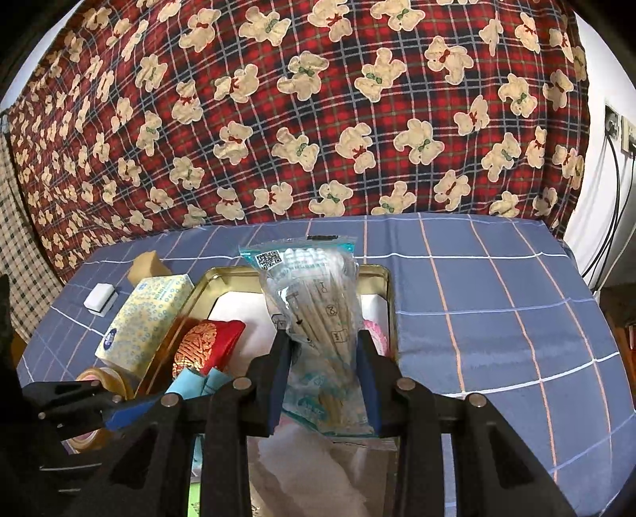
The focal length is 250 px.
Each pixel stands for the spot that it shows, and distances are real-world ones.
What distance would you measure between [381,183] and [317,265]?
296 millimetres

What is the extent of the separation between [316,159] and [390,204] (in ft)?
0.465

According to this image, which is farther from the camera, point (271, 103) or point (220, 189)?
point (220, 189)

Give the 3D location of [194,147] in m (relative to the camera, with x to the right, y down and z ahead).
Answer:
(-0.209, -0.209, 0.325)

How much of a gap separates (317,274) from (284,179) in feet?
1.012

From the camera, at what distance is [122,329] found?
193mm

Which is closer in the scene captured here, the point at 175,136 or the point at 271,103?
the point at 271,103

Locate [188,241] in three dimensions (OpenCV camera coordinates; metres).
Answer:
(-0.255, -0.063, 0.419)

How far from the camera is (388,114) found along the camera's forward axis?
28.2 centimetres

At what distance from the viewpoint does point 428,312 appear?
0.234 metres

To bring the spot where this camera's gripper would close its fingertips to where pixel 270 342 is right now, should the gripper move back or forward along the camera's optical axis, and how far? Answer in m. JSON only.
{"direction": "forward", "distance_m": 0.096}

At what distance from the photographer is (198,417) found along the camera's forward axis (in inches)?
2.49

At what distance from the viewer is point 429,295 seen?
25.0cm

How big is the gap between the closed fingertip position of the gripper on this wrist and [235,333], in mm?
89

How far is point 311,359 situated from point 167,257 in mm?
410

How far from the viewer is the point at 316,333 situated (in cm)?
10.7

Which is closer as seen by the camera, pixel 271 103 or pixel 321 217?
pixel 271 103

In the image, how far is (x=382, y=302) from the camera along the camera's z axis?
0.777ft

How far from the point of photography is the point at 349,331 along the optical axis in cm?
10.9

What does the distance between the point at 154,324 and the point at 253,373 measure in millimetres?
179

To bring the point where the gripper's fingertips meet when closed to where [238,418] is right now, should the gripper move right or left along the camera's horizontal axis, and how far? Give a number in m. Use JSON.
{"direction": "left", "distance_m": 0.026}

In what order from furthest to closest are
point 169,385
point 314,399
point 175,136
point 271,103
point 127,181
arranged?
point 127,181 > point 175,136 > point 271,103 > point 169,385 > point 314,399

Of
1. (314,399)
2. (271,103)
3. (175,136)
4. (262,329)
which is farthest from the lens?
(175,136)

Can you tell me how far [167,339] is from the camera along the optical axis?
18.8 centimetres

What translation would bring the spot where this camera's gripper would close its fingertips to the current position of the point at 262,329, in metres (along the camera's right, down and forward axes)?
(-0.060, 0.020, 0.109)

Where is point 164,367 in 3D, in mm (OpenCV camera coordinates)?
(-141, 84, 176)

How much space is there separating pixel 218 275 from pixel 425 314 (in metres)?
0.227
